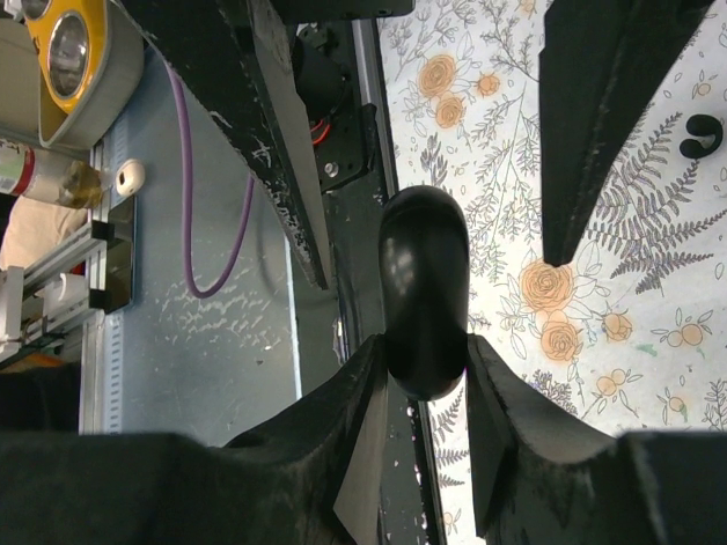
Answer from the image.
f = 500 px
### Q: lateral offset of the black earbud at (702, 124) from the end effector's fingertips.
right: 16.8 cm

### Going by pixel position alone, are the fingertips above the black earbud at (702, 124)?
no

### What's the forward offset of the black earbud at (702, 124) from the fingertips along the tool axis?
18.9 cm

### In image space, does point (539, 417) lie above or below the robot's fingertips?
below

